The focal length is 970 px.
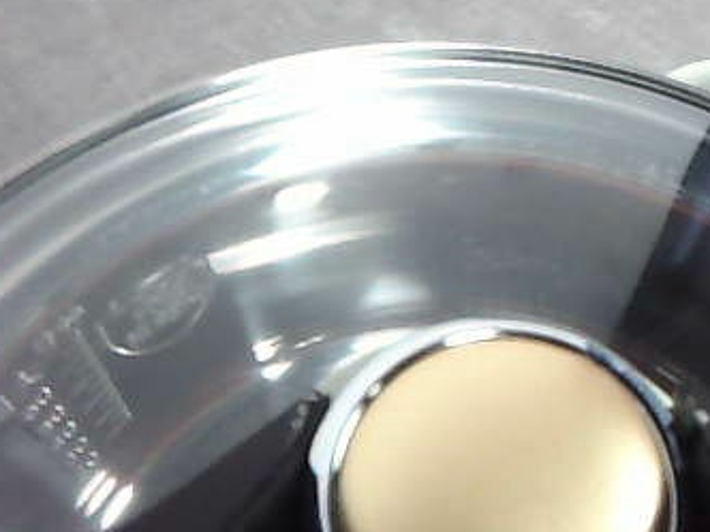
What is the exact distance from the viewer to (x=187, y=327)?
7.81 inches

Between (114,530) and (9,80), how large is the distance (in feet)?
1.117

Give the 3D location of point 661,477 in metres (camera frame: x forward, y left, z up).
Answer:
(0.111, -0.036, -0.025)

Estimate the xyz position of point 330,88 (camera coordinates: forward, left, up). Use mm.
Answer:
(210, 5, 38)

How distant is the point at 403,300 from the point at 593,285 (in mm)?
43

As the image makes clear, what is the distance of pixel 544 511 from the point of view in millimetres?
110

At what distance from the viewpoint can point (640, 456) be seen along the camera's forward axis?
11.2cm

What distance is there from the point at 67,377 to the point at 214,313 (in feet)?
0.095

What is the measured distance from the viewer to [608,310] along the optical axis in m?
0.210

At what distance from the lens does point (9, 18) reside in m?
0.422

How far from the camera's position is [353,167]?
0.205 m

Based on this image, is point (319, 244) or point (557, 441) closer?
point (557, 441)

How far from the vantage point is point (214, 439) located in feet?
0.653

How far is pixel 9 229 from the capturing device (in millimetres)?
203

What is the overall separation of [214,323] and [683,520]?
113 millimetres

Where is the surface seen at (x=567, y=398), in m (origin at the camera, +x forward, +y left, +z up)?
(0.119, -0.026, -0.017)

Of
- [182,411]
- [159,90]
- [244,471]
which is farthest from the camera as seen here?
[159,90]

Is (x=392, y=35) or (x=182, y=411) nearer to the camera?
(x=182, y=411)

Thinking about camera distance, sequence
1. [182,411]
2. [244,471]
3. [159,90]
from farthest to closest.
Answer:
1. [159,90]
2. [182,411]
3. [244,471]

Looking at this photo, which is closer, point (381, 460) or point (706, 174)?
point (381, 460)

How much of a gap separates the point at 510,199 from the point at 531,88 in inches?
1.02

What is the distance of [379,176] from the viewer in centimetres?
20.7

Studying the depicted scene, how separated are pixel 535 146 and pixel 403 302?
0.149ft
